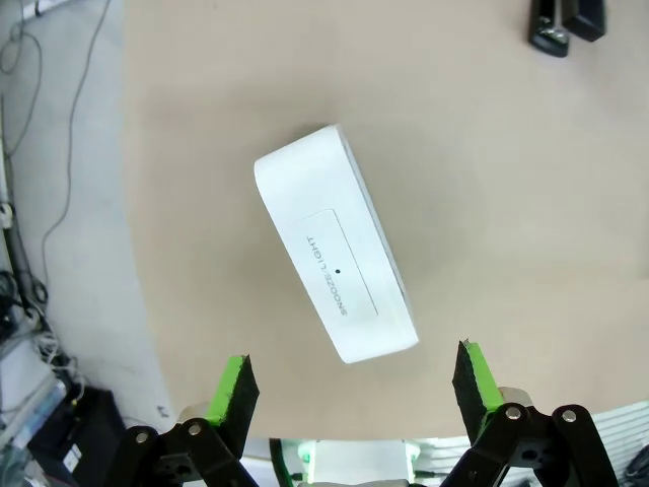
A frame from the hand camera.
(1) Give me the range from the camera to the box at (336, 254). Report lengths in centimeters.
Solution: Somewhere near 18.6 cm.
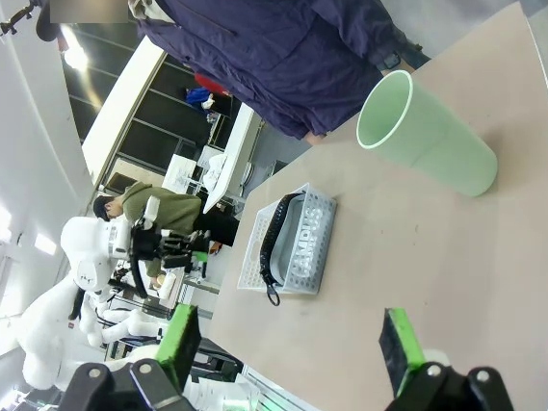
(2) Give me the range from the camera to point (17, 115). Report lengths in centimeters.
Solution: Somewhere near 218.3 cm.
